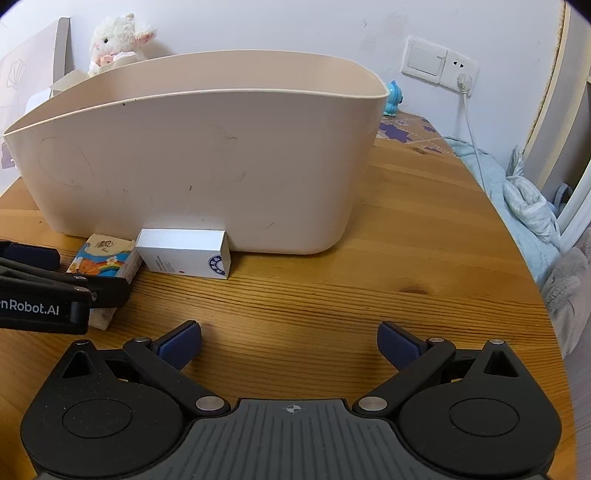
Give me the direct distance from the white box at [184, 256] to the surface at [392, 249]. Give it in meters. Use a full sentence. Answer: Going straight from the white box at [184, 256] to the surface at [392, 249] covers 0.156 metres.
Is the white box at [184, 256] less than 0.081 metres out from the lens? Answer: no
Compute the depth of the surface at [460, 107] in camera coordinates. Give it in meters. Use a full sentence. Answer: From the viewpoint of this photo, the surface at [460, 107] is 0.466 metres away.
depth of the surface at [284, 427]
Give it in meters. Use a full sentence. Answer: The surface at [284, 427] has a depth from the camera of 0.050 metres.
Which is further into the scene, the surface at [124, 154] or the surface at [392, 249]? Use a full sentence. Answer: Of the surface at [124, 154] and the surface at [392, 249], the more distant from the viewpoint is the surface at [392, 249].
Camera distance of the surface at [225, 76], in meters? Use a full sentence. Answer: The surface at [225, 76] sits 0.249 metres from the camera.
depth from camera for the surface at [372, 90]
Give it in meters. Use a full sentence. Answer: The picture puts the surface at [372, 90] at a depth of 0.165 metres.
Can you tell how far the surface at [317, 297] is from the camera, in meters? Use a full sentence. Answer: Along the camera's viewing axis, the surface at [317, 297] is 0.178 metres out.
